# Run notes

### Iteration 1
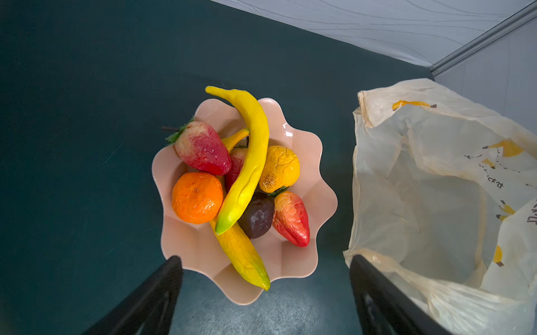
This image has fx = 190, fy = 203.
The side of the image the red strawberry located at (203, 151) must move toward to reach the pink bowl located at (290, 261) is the right.
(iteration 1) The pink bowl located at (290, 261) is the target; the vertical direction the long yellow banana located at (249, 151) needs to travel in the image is down.
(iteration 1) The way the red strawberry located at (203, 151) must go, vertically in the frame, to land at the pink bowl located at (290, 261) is down.

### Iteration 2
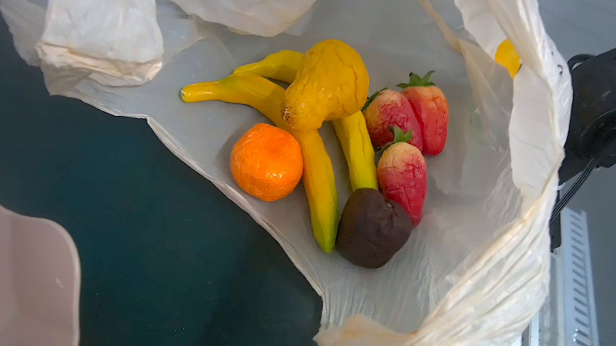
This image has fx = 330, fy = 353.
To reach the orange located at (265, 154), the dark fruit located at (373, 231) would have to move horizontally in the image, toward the left.
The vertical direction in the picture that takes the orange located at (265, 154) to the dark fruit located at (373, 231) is down.
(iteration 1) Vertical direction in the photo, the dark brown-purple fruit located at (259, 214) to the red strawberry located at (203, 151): up.
